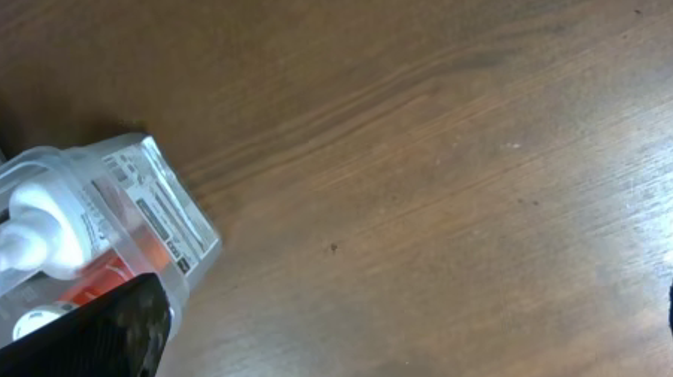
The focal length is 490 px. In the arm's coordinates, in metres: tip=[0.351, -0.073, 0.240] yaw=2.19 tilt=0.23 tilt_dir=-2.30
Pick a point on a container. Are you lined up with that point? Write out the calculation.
Container: pixel (114, 179)
Where the gripper would land: (420, 102)
Offset right in the picture ≈ -0.183 m
Offset up in the picture ≈ -0.038 m
Picture right, in the arm's axes = (cos(yaw), sin(yaw)) = (cos(2.19), sin(2.19)) = (-0.580, 0.814)
Picture up, in the arm's axes = (-sin(yaw), cos(yaw)) = (-0.814, -0.580)
Move = offset right · picture right + offset up · picture up = -0.183 · (-0.580, 0.814) + (-0.038) · (-0.814, -0.580) = (0.137, -0.127) m
New position = tip + move = (0.351, -0.073) + (0.137, -0.127) = (0.488, -0.200) m
Length of the move = √(0.137² + (-0.127)²) = 0.187 m
Lined up (within 0.02 m)? 0.187 ≥ 0.02, so no
